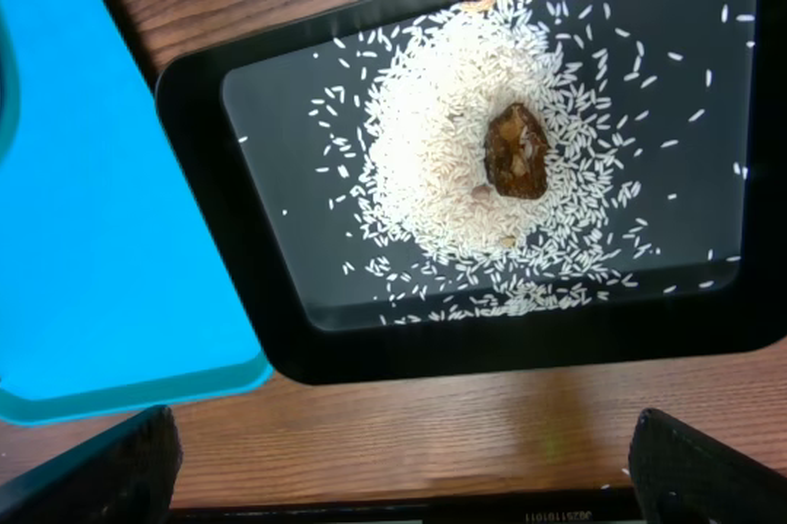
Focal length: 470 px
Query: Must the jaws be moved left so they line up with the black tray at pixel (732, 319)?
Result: no
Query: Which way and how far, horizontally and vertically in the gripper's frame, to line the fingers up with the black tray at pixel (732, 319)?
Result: Move 0.169 meters to the right and 0.057 meters down.
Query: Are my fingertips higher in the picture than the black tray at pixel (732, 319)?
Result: No.
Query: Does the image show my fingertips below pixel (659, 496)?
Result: No.
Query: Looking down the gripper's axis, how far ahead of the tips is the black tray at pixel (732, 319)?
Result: 0.136 meters in the pointing direction.
